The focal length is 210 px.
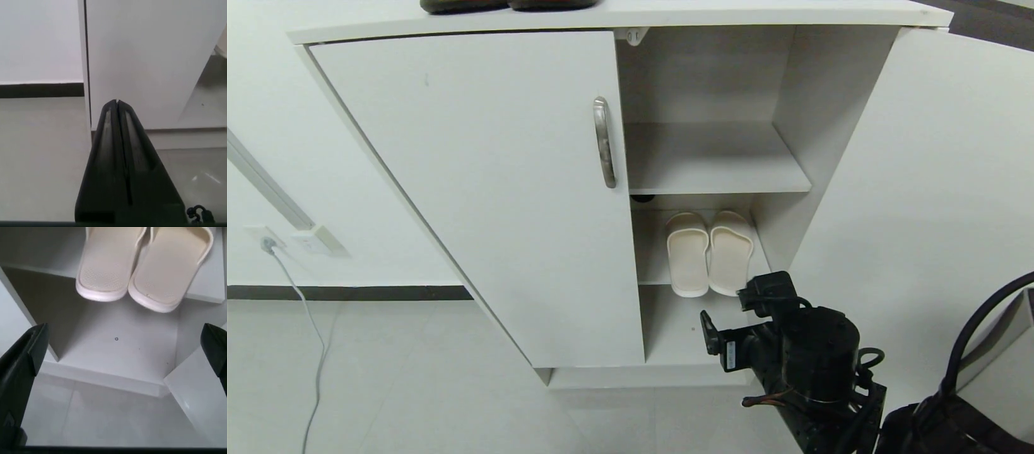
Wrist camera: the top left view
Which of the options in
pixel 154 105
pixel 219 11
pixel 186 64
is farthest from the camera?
pixel 154 105

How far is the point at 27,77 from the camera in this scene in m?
0.63

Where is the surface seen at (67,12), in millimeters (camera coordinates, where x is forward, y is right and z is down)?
(500, -113, -248)

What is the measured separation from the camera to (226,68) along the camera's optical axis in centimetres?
63.1

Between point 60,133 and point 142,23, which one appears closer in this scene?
point 142,23

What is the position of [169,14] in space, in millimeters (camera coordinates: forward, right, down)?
(295, 79, -139)

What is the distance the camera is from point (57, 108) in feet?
2.19

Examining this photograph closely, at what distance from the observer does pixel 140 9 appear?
28.5 centimetres

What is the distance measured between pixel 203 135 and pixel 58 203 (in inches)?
18.09

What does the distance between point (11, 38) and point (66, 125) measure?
0.29 m

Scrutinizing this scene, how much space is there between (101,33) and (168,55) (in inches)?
4.72

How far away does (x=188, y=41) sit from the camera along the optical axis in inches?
13.09

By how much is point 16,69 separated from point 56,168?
1.049 feet

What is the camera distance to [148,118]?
1.568 feet

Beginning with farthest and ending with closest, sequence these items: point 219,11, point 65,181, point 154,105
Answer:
point 65,181 > point 154,105 > point 219,11

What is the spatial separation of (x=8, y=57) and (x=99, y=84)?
0.35 meters

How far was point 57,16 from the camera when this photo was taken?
504mm

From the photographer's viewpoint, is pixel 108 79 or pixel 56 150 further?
pixel 56 150

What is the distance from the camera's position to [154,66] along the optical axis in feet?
1.19

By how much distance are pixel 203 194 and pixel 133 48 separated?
448mm

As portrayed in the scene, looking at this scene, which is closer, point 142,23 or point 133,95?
point 142,23

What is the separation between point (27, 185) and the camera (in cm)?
52.8

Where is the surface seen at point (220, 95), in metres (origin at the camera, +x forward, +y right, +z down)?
(0.588, 0.295, -0.050)
